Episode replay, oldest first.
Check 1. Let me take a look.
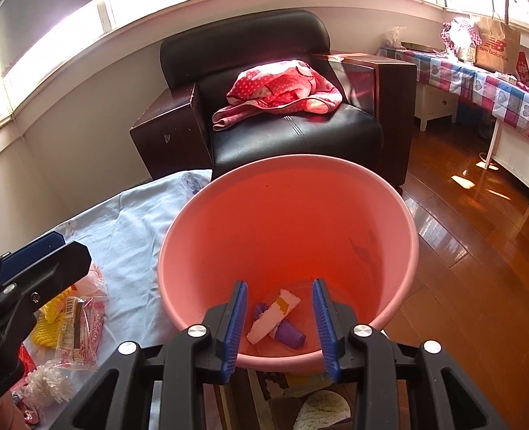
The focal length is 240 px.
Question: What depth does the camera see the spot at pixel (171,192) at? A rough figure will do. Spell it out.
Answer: Thirty-four centimetres

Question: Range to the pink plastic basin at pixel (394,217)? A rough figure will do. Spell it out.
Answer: Nineteen centimetres

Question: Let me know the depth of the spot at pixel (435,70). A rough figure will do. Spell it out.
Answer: Eighty-eight centimetres

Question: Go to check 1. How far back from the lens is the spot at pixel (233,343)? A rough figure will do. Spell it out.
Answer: Eight centimetres

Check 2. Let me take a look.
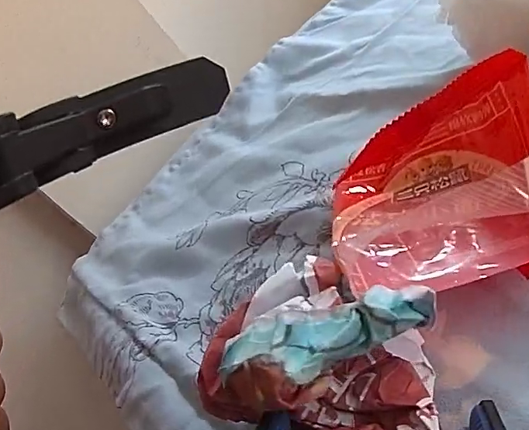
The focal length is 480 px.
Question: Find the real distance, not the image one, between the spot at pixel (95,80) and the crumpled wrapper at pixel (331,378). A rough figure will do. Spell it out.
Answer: Fifty-nine centimetres

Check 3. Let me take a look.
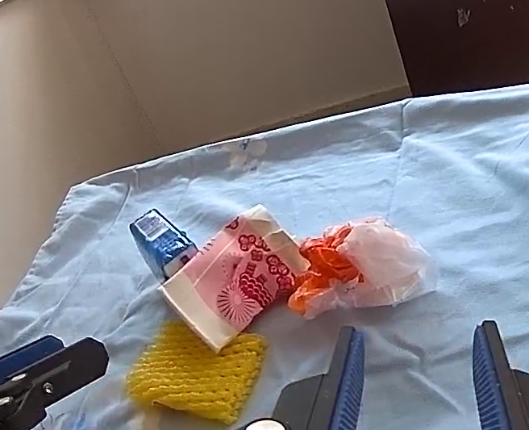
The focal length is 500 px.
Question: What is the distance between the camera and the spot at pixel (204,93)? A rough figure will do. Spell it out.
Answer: One hundred fifty-two centimetres

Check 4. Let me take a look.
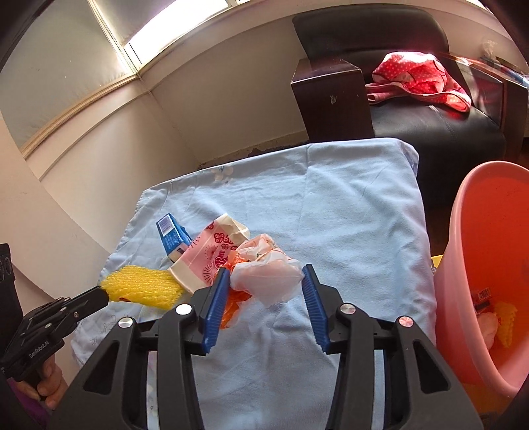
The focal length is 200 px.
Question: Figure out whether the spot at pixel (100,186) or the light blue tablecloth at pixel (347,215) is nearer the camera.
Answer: The light blue tablecloth at pixel (347,215)

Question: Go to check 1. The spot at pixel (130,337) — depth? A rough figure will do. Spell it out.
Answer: Eighteen centimetres

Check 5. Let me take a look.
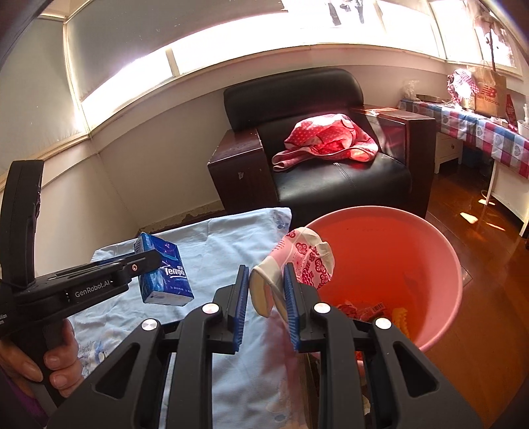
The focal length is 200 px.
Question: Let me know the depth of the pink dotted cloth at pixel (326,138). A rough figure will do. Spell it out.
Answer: Eighty-four centimetres

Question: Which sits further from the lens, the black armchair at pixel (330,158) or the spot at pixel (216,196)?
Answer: The spot at pixel (216,196)

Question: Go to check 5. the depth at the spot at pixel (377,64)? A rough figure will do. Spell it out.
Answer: Ninety-eight centimetres

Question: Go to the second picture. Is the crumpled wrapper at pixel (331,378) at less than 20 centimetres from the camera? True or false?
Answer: True

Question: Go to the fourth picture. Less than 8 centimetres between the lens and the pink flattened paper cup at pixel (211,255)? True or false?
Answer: False

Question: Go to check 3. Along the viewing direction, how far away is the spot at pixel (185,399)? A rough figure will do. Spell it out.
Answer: Twenty-five centimetres

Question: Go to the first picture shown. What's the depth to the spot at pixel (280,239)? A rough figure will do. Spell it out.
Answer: Thirty-two centimetres

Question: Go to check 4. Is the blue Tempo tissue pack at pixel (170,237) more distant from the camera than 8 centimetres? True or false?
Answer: True

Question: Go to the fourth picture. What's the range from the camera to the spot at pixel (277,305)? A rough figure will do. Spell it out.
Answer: Sixteen centimetres

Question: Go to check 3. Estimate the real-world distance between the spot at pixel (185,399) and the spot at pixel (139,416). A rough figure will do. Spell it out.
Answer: Five centimetres

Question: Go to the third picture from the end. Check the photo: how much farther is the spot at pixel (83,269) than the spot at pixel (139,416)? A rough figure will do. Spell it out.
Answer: Seventeen centimetres

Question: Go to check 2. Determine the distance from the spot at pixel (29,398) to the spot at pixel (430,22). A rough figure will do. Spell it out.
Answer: Eighty-four centimetres

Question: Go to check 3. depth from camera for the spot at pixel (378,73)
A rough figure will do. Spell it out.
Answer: One hundred thirty-six centimetres

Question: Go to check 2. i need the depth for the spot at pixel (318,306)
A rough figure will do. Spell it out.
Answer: Twelve centimetres

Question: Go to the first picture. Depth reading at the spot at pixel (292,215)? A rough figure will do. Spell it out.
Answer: Thirty centimetres

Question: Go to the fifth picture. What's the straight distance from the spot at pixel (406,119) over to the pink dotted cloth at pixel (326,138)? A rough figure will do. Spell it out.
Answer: Thirty-eight centimetres

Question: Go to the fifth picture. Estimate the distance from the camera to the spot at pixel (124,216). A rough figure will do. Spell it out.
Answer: One hundred twenty-eight centimetres

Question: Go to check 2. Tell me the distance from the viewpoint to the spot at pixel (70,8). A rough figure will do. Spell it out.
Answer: Fifty-five centimetres

